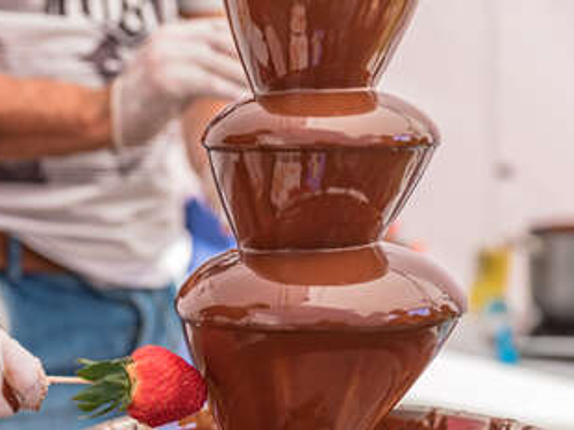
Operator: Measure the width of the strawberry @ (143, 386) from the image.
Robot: 4.8 centimetres
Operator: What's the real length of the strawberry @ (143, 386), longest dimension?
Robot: 8.1 centimetres
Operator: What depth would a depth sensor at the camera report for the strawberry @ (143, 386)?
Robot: 110.6 centimetres
